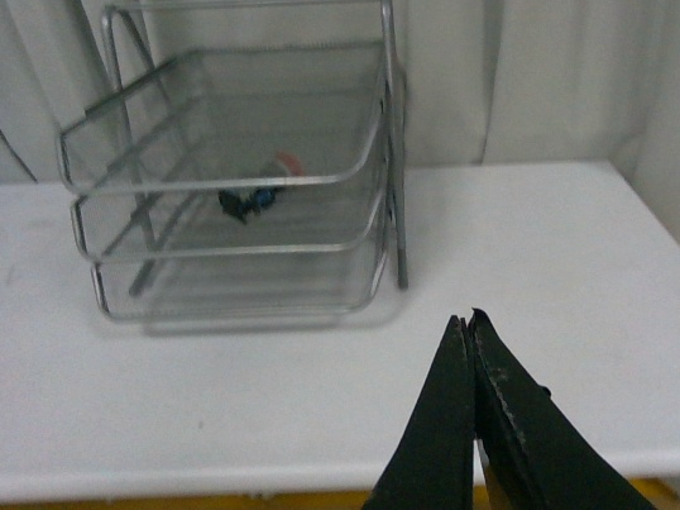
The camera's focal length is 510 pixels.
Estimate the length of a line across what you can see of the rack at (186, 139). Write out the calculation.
True size ≈ 29.9 cm
Edge pixels: (60, 164), (402, 152)
Apparent size = √((402 - 60)² + (164 - 152)²) = 342 px
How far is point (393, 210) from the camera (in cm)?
53.7
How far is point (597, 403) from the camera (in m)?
0.394
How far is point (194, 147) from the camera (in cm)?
67.5
